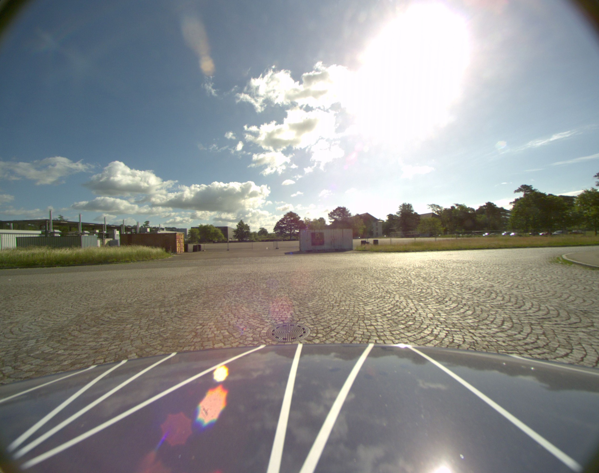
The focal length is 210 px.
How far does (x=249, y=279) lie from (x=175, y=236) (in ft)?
68.8

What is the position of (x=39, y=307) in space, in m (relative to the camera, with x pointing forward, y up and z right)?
(5.63, -1.84, -6.98)

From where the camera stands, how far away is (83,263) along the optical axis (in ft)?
55.8

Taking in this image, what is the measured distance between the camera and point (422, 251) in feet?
70.3

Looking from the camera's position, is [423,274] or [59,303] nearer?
[59,303]

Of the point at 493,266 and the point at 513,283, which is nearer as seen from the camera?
the point at 513,283

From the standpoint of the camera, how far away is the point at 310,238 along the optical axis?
2421 cm

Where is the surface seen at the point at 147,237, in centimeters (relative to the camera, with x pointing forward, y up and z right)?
(2467, 19, -1794)

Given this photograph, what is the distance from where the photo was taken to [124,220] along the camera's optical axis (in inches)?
2708

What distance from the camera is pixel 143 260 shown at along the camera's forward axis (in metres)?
18.4

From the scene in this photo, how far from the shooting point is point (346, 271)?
33.6 feet

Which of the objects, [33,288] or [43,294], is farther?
[33,288]

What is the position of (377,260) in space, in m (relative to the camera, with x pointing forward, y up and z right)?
(14.89, -1.50, 5.46)

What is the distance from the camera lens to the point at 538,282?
279 inches

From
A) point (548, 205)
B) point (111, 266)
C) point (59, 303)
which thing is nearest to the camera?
point (59, 303)

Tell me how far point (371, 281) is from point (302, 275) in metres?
2.98

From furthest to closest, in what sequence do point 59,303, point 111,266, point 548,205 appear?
point 548,205 > point 111,266 > point 59,303

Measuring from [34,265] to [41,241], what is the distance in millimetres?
10471

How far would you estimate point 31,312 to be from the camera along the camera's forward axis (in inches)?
208

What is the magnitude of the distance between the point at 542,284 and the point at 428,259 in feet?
25.0

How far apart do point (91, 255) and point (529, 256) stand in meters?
34.7

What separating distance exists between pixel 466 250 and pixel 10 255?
4209 centimetres

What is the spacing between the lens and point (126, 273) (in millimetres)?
11462
